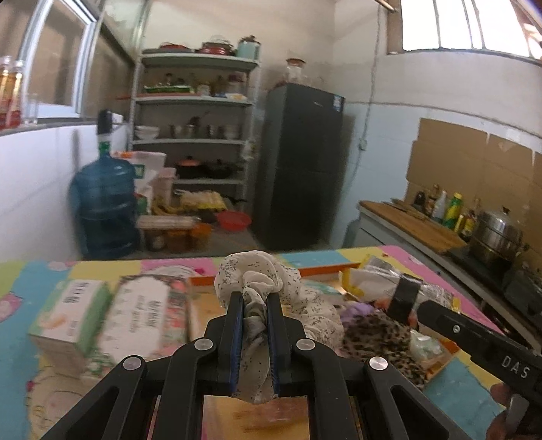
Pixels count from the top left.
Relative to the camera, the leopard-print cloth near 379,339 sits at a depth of 17.4 cm.
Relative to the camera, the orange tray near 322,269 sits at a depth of 35.0 cm.
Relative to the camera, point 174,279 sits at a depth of 23.7 cm.
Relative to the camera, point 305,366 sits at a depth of 6.8 cm.
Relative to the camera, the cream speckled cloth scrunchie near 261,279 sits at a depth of 12.2 cm.
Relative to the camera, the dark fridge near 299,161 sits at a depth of 191.1 cm.
